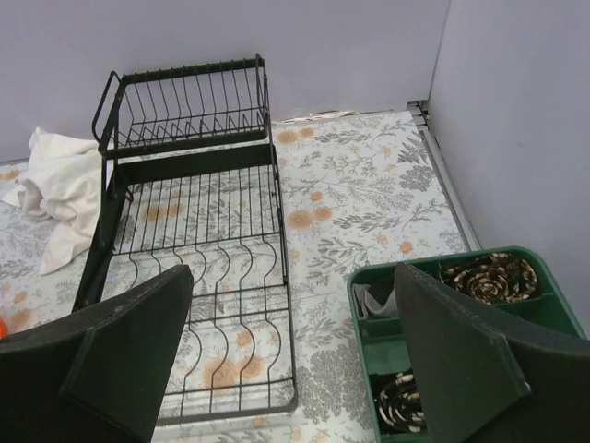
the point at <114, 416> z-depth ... 8.6 cm
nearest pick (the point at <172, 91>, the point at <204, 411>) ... the point at <204, 411>
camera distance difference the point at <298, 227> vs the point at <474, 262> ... 14.4 cm
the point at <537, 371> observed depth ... 6.0 cm
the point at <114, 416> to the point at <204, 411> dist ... 41.2 cm
